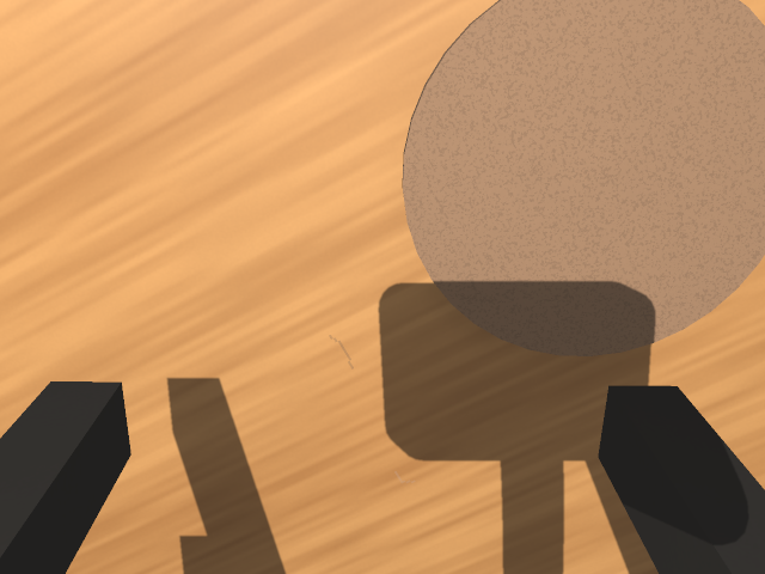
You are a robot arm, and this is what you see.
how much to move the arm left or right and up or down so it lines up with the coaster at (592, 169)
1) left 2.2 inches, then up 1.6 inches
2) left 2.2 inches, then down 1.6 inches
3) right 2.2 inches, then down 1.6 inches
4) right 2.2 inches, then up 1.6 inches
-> 4
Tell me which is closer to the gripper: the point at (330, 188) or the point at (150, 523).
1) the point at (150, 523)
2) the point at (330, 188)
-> 2
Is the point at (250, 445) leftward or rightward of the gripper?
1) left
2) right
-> 1
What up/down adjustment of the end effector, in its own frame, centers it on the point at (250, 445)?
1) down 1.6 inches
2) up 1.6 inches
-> 1
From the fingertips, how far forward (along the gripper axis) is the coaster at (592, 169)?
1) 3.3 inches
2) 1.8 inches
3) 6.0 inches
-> 2
